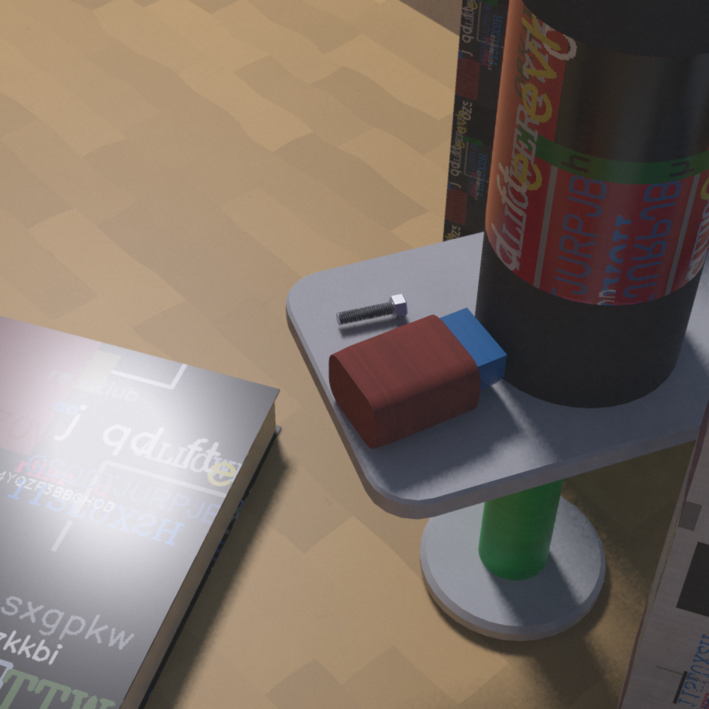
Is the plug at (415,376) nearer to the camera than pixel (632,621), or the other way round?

The plug at (415,376).

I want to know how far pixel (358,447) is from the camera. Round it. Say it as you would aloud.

Thirty-seven centimetres.

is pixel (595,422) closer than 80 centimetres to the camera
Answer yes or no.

Yes.

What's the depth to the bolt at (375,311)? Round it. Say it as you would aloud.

Forty centimetres.

